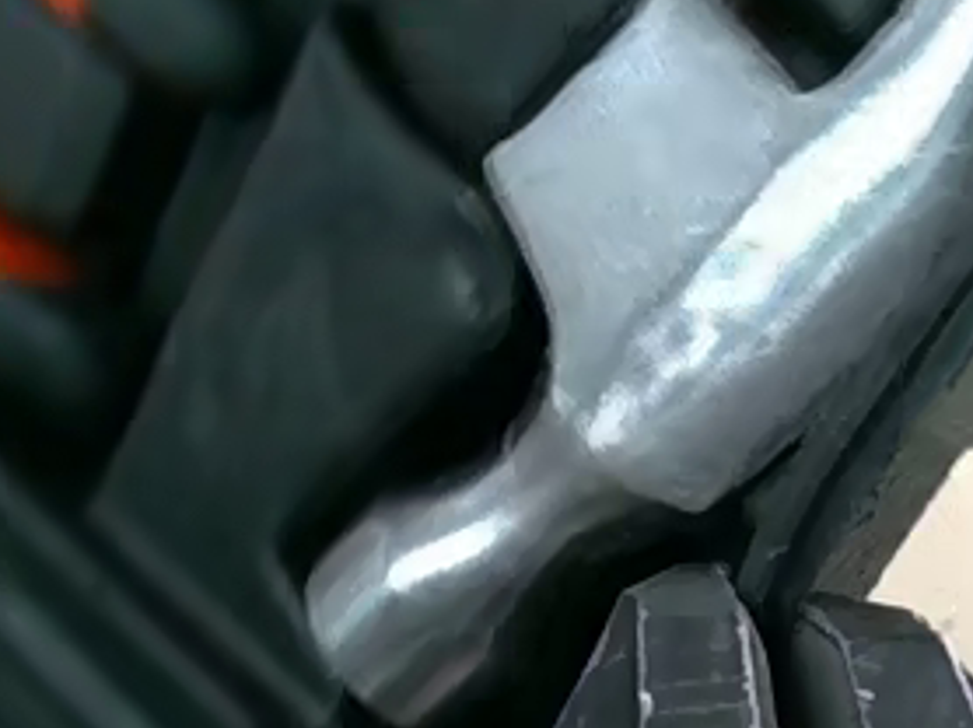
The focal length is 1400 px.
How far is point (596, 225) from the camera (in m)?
0.085
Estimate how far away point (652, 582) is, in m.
0.085
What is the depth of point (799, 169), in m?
0.080
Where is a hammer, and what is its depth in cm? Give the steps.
Position in the image: (715, 313)
Edge pixels: (574, 79), (888, 374)
Size in pixels = √((888 − 574)² + (374 − 79)²) = 431 px
Physical size ≈ 2.6 cm
Depth = focal length × physical size ÷ size in pixels = 1400 × 2.6 ÷ 431 = 8.4 cm
